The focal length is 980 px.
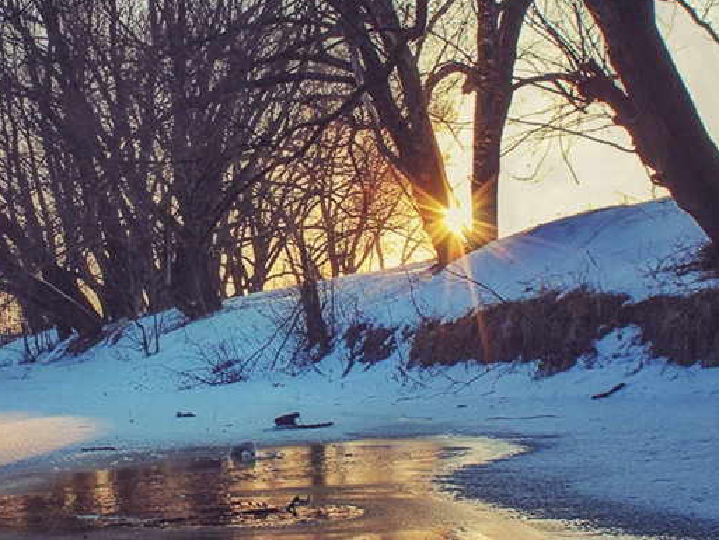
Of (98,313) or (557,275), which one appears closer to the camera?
(557,275)

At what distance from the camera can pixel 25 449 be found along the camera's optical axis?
5189mm

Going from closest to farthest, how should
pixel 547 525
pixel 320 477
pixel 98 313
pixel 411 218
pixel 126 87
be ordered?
1. pixel 547 525
2. pixel 320 477
3. pixel 126 87
4. pixel 411 218
5. pixel 98 313

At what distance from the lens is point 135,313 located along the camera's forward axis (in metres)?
16.4

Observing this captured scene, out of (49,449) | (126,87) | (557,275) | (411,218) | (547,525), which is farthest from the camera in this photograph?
(411,218)

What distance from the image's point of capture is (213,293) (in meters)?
18.8

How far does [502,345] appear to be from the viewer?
7.97m

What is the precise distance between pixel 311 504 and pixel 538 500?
710 mm

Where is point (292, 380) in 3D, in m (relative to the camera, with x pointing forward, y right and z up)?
(10.14, -0.72, -1.16)

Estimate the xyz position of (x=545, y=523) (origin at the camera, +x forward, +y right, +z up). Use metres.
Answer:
(2.66, 0.50, -0.69)

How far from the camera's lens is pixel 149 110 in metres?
7.30

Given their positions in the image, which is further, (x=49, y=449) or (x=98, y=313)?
(x=98, y=313)

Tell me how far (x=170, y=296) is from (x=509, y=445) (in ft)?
47.2

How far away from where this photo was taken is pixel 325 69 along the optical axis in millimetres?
12293

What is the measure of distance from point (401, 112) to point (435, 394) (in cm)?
482

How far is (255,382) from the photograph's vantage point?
1058cm

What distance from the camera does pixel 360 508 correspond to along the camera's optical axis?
300 cm

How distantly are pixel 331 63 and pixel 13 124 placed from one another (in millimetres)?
15743

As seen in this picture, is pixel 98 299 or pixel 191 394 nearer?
pixel 191 394

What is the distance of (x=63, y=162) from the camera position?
19245 millimetres

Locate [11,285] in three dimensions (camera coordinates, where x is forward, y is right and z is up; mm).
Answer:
(20364, -7466, -332)

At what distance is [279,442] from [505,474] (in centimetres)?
183

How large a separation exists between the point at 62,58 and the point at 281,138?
2573 mm
